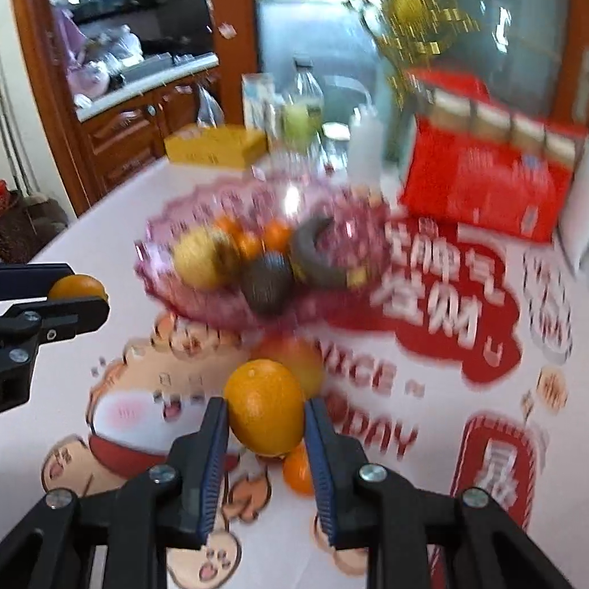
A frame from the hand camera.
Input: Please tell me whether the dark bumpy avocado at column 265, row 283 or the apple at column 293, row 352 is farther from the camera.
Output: Farther: the dark bumpy avocado
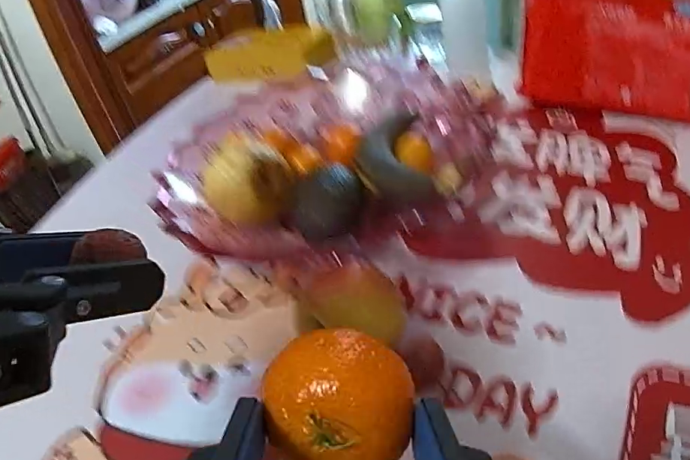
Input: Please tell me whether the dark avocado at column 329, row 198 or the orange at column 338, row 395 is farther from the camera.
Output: Farther: the dark avocado
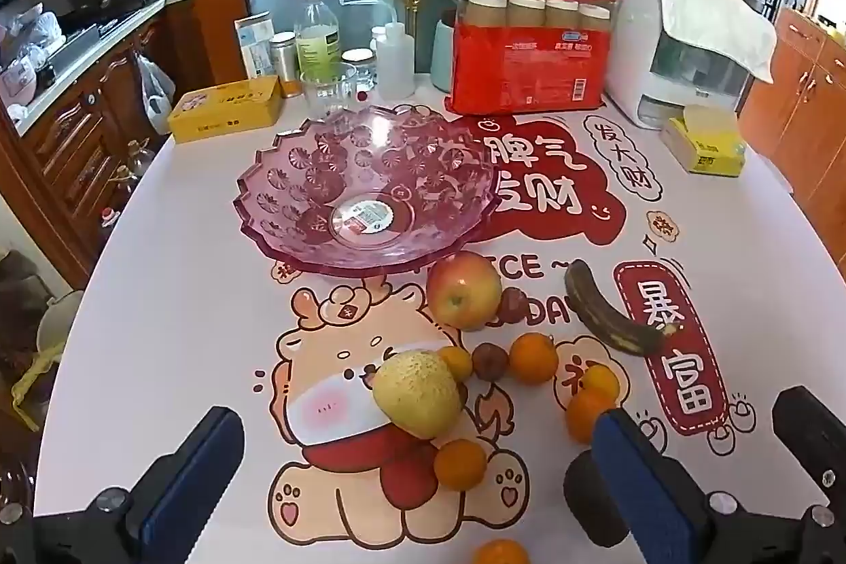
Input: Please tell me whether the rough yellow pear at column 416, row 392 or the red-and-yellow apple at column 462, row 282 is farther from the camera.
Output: Farther: the red-and-yellow apple
